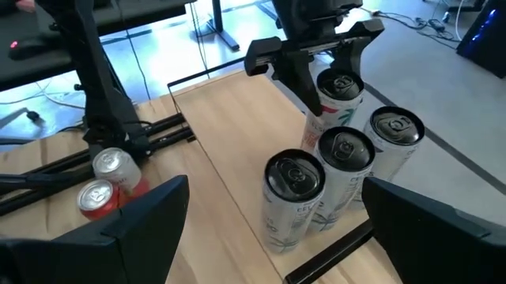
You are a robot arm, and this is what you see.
<question>Would the left-right distance between the red can located at [99, 193] and the tall silver printed beverage can located at [294, 174] start shrinking if the red can located at [99, 193] rolled toward the right of the picture?</question>
<answer>yes</answer>
<question>Which has less clearance from the photo's top edge, the tall silver printed beverage can located at [294, 174] or the black-topped can located at [394, 128]?</question>
<answer>the black-topped can</answer>
<question>If a torch held at the camera lights two identical objects, which ends up lit more weakly, the black-topped can located at [394, 128] or the red can located at [99, 193]?</question>
<answer>the red can</answer>
<question>Treated as a south-up map, would the red can located at [99, 193] lie to the south of the black-topped can located at [394, 128]?</question>
<answer>no</answer>
<question>To open up the sideways distance to the red can located at [99, 193], should the arm shift left or right as seen by the wrist camera?</question>
<answer>right</answer>
<question>Which of the two gets the larger horizontal pixel coordinate, the tall silver printed beverage can located at [294, 174] or the black-topped can located at [394, 128]?</question>
<answer>the black-topped can</answer>
